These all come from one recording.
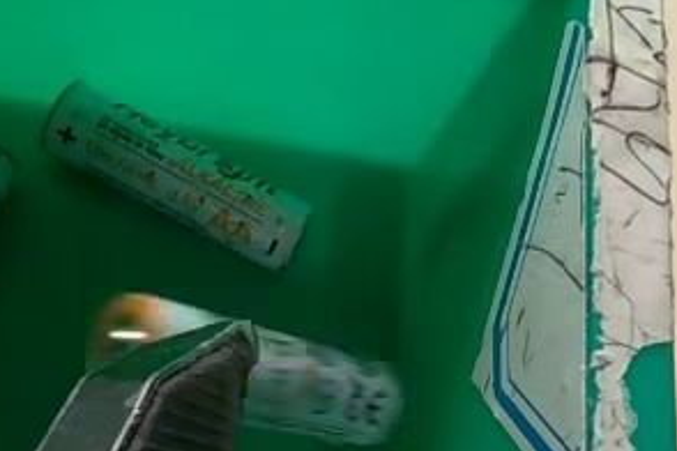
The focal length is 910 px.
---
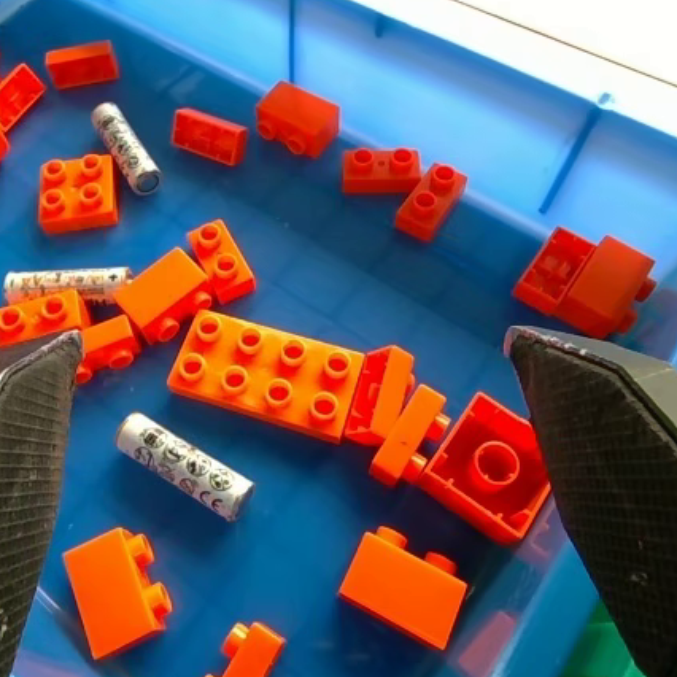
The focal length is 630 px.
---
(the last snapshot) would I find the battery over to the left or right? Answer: Left
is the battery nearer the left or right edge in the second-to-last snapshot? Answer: Left
